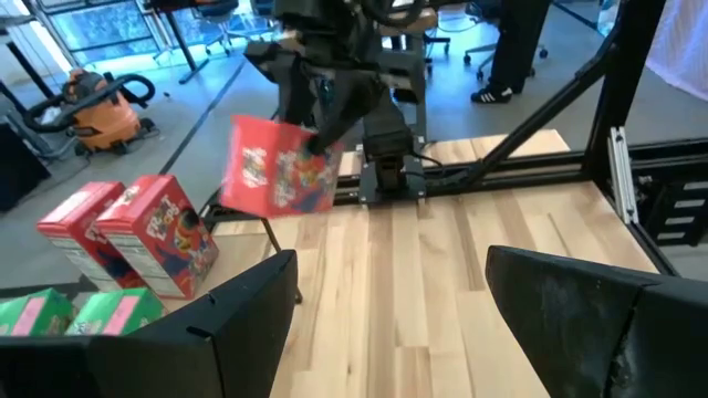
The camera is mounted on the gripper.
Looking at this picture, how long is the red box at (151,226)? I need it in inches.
5.0 inches
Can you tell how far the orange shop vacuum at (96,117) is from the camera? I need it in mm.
2924 millimeters
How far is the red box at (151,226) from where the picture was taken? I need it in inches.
13.2 inches
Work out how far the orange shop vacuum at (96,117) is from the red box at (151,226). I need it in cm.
332.7 centimeters
